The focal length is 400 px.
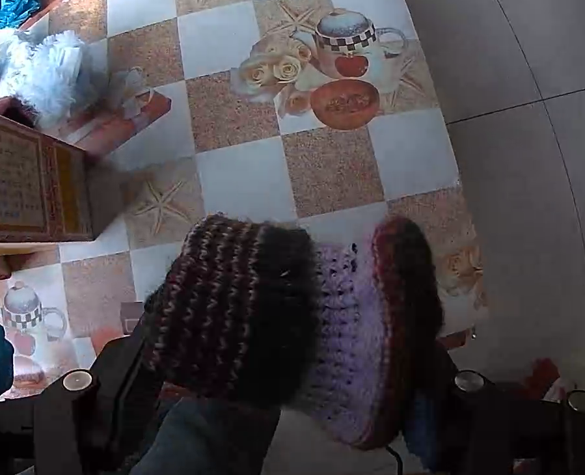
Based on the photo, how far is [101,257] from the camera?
290mm

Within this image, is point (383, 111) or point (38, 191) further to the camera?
point (383, 111)

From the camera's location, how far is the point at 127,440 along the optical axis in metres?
0.072

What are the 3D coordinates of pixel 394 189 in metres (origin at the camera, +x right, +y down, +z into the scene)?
(0.075, -0.034, 0.289)

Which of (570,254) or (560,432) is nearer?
(560,432)

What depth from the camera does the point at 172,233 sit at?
291 mm

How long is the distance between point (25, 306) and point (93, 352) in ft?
0.253

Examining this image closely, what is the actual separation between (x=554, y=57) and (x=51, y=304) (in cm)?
120.6

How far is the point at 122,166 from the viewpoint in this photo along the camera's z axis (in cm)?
29.2

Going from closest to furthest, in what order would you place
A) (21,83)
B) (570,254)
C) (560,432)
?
(560,432) < (21,83) < (570,254)

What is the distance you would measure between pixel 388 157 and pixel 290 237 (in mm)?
208

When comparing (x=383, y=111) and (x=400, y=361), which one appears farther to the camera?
(x=383, y=111)

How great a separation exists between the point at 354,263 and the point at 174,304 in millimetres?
42

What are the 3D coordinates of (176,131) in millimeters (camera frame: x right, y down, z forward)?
(-89, -81, 292)

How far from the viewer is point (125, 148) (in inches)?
11.50

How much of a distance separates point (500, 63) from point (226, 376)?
104.2cm

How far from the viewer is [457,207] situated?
0.288 metres

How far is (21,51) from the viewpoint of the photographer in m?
0.253

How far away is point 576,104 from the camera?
847mm

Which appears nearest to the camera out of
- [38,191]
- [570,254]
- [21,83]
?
[38,191]

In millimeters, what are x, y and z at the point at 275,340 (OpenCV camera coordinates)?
(-4, 23, 88)

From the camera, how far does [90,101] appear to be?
276 mm

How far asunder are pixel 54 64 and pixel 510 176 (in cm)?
92.6
